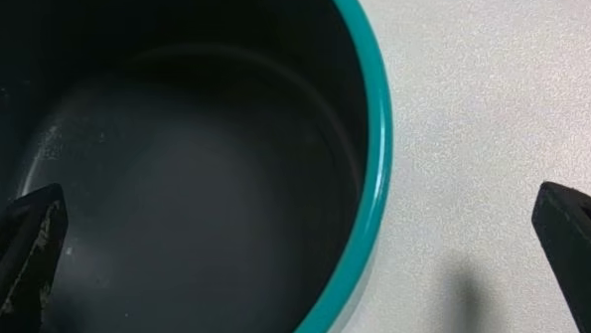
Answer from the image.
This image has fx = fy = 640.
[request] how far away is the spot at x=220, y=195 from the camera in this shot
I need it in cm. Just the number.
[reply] 17.2
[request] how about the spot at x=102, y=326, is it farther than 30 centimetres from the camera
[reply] nope
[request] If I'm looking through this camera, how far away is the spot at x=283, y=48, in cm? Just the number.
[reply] 17.0
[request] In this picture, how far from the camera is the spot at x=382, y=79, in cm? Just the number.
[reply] 10.9
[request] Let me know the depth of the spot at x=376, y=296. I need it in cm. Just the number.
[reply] 15.9
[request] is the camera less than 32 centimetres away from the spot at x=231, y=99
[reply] yep
